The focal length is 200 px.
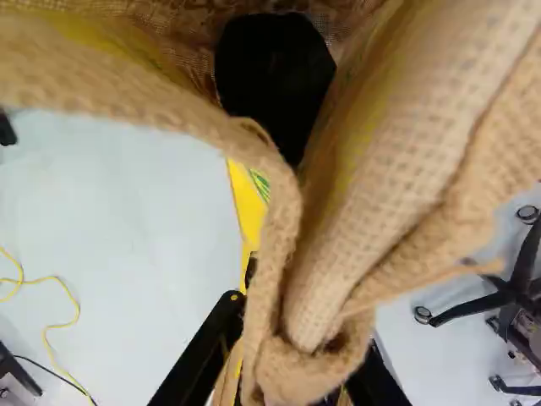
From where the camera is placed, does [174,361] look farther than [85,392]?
No

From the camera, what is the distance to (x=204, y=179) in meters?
0.850

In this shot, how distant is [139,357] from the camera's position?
1.235m

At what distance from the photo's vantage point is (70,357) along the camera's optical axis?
1.279m

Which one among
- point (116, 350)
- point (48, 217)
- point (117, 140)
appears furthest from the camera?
point (116, 350)

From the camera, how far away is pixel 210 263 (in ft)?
3.229

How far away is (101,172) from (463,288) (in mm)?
1752

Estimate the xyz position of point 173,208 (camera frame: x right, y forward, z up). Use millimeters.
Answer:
(-466, 899, 15)

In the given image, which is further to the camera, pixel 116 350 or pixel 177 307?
pixel 116 350

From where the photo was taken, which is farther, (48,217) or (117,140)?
(48,217)

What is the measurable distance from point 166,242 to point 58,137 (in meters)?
0.620

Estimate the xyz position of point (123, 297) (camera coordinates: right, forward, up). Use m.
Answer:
(-0.837, 1.081, -0.464)

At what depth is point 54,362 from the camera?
4.306 ft

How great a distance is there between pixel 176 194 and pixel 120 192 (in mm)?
256

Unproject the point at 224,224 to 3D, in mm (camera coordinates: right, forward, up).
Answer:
(-242, 912, -57)

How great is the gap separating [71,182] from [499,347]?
90.87 inches

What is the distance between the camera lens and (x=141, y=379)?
4.292 ft

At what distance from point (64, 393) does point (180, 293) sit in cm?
148.4

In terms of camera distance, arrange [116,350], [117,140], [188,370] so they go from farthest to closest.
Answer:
1. [116,350]
2. [117,140]
3. [188,370]

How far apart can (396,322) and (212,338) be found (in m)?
1.250

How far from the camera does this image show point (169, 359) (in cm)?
122.4

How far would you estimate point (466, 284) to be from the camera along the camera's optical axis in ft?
3.077

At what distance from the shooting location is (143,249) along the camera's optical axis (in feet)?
3.208
